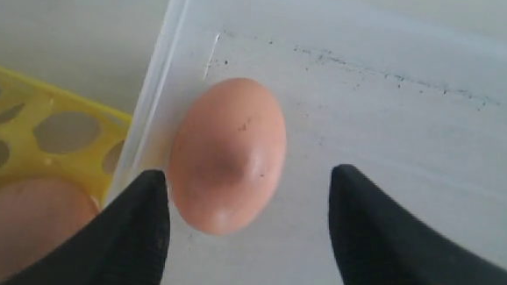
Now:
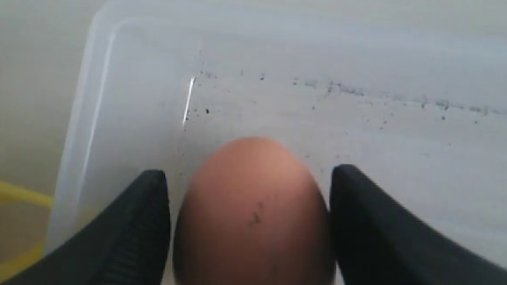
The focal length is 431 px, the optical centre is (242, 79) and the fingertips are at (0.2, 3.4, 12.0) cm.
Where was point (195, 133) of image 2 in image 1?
[214, 78]
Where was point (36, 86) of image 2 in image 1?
[82, 28]
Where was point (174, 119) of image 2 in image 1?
[199, 66]
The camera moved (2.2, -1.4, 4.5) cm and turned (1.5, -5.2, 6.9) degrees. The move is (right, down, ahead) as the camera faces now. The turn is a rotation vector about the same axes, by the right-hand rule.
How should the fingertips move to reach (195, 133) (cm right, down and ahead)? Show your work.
Match in image 1: (214, 78)
Lens distortion: small
With the camera's turn undone = (214, 78) rotated by (-1.5, 5.2, -6.9) degrees = (254, 90)
Parallax in x = 254 − 195 = 59 px
Pixels from centre = 254 − 242 = 12 px
Depth = (focal length × move right − pixels from centre × move ahead) ÷ parallax = (431 × 2.2 − 12 × 4.5) ÷ 59 = (948.2 − 54) ÷ 59 = 894.2 ÷ 59 = 15.2 cm
Right of the camera = (x − centre x) × depth ÷ focal length = (195 − 242) × 15.2 ÷ 431 = -1.7 cm
Down from the camera = (y − centre y) × depth ÷ focal length = (133 − 79) × 15.2 ÷ 431 = 1.9 cm
Offset = (right, down, depth) − fingertips = (-1.7, 1.9, 15.2) − (0.2, 3.4, 12.0) = (-1.9, -1.5, 3.2) cm
Would the fingertips close on that exact spot? no
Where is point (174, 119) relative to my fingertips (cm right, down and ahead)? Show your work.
Match in image 1: (199, 66)
Lens distortion: small
With the camera's turn undone = (199, 66) rotated by (-1.5, 5.2, -6.9) degrees = (238, 80)
Parallax in x = 238 − 174 = 64 px
Pixels from centre = 238 − 242 = -4 px
Depth = (focal length × move right − pixels from centre × move ahead) ÷ parallax = (431 × 2.2 − (-4) × 4.5) ÷ 64 = (948.2 − (-18)) ÷ 64 = 966.2 ÷ 64 = 15.1 cm
Right of the camera = (x − centre x) × depth ÷ focal length = (174 − 242) × 15.1 ÷ 431 = -2.4 cm
Down from the camera = (y − centre y) × depth ÷ focal length = (119 − 79) × 15.1 ÷ 431 = 1.4 cm
Offset = (right, down, depth) − fingertips = (-2.4, 1.4, 15.1) − (0.2, 3.4, 12.0) = (-2.6, -2.0, 3.1) cm
Would the fingertips close on that exact spot? no
